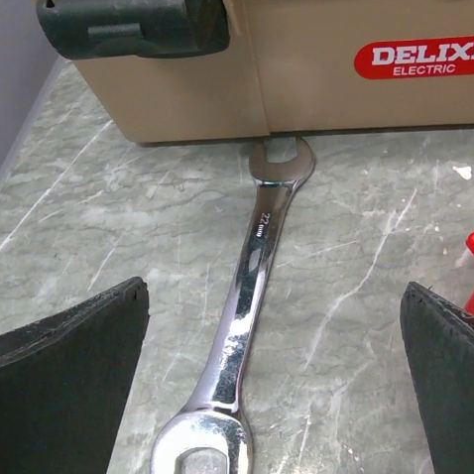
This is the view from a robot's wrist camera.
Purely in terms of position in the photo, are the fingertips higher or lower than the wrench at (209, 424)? Higher.
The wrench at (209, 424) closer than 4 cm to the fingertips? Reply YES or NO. NO.
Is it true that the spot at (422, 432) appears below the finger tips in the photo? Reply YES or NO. YES.
